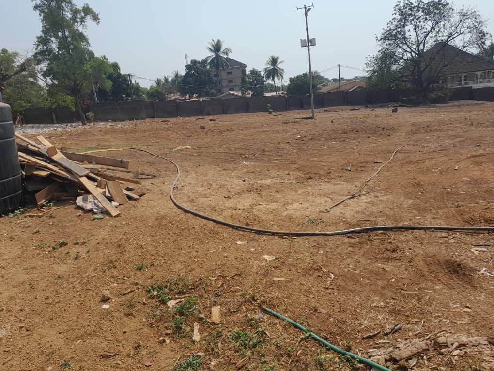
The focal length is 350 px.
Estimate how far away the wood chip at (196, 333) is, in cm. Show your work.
Opposite edges: (197, 322), (196, 342)
True size ≈ 17.7 cm
Size in the image = √((197 - 196)² + (342 - 322)²) = 20 px
Depth = focal length · true size / size in the image = 350 · 17.7 / 20 = 309.8 cm
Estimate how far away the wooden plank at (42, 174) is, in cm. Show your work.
Opposite edges: (32, 172), (49, 174)
True size ≈ 33.3 cm
Size in the image = √((49 - 32)² + (174 - 172)²) = 17 px
Depth = focal length · true size / size in the image = 350 · 33.3 / 17 = 685.6 cm
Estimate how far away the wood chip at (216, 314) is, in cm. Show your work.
Opposite edges: (215, 305), (215, 322)
True size ≈ 16.2 cm
Size in the image = 322 - 305 = 17 px
Depth = focal length · true size / size in the image = 350 · 16.2 / 17 = 333.5 cm
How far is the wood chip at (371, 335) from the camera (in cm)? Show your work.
Opposite edges: (362, 338), (381, 331)
True size ≈ 16.5 cm
Size in the image = √((381 - 362)² + (338 - 331)²) = 20 px
Depth = focal length · true size / size in the image = 350 · 16.5 / 20 = 288.8 cm
